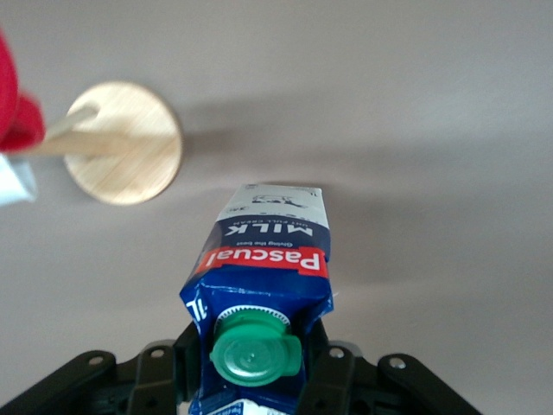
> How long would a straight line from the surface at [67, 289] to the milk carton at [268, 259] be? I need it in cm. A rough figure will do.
Roughly 34 cm.
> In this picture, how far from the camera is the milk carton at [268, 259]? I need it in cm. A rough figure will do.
It's 15 cm away.
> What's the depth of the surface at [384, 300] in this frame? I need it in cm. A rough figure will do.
Close to 38 cm.
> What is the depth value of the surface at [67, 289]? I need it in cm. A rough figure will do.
It's 39 cm away.
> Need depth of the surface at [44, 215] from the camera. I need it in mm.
Maybe 372 mm.
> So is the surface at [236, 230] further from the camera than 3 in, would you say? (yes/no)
yes
